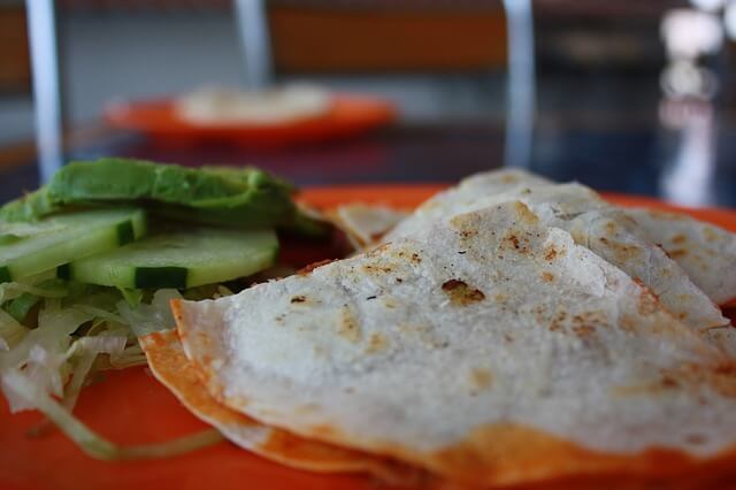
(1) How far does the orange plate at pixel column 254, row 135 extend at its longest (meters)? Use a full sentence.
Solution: Judging from the image, the orange plate at pixel column 254, row 135 is about 0.235 meters long.
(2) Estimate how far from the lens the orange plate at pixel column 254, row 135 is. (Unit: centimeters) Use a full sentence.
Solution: The orange plate at pixel column 254, row 135 is at a depth of 90.2 centimeters.
